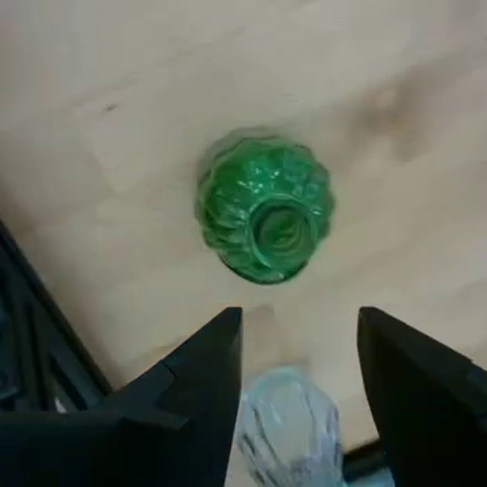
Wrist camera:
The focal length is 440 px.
Give the end-effector-frame move to the small green vase at [267, 223], all three parts.
Left: 0.007 m, up: 0.003 m, forward: 0.077 m
